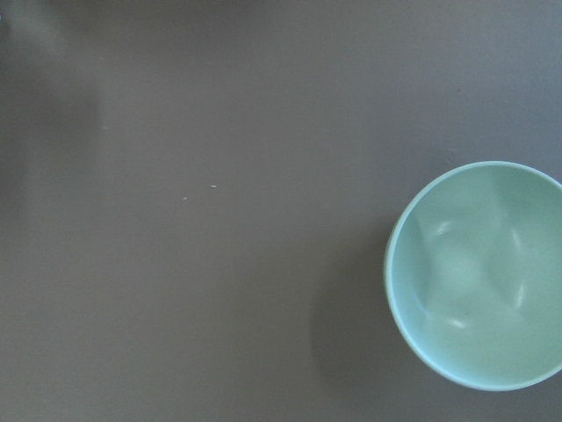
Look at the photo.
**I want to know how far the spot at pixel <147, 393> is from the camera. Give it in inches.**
It's 10.5 in away.

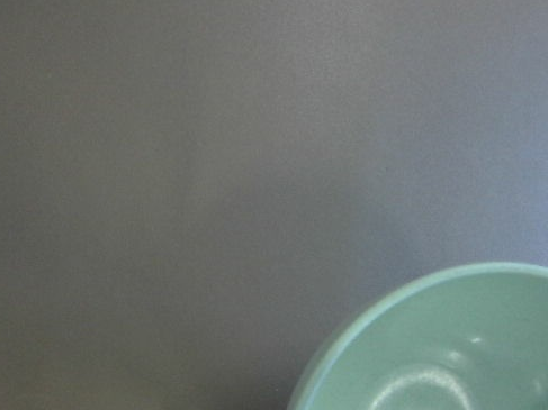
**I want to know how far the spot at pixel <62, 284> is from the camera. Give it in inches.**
It's 7.8 in away.

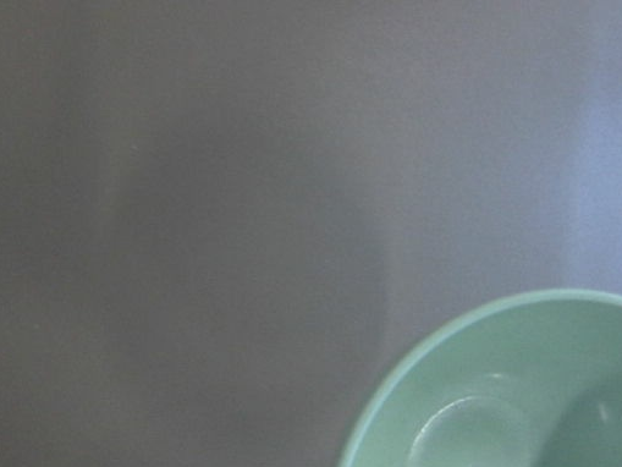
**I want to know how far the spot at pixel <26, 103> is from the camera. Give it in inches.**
It's 9.0 in away.

